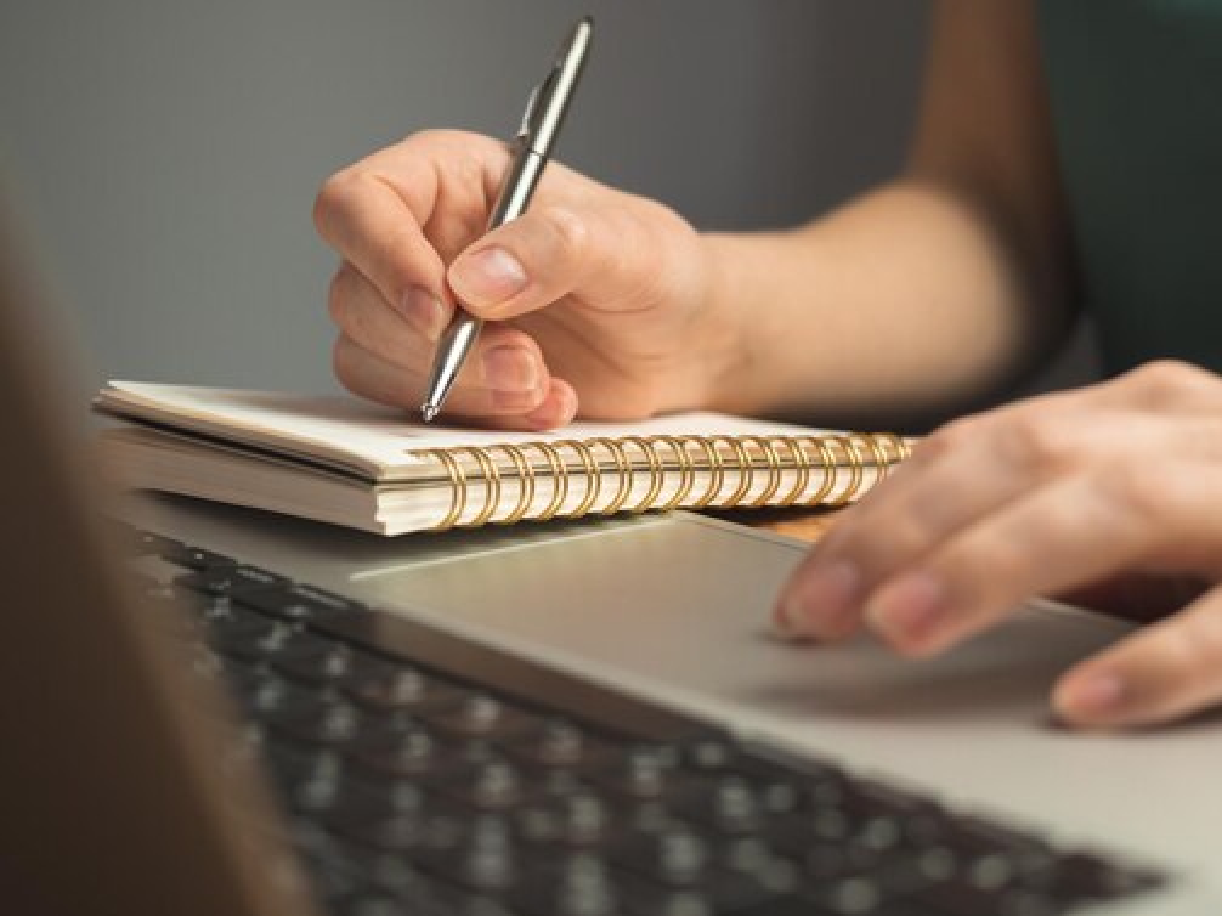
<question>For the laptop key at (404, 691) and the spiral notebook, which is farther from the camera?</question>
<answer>The farther one is the spiral notebook.</answer>
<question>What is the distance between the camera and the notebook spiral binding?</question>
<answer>Its depth is about 0.761 m.</answer>
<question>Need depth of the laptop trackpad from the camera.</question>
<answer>0.641 m.</answer>
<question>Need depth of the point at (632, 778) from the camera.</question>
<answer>Approximately 0.536 m.</answer>
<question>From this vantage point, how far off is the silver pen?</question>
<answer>It's roughly 0.848 m from the lens.</answer>
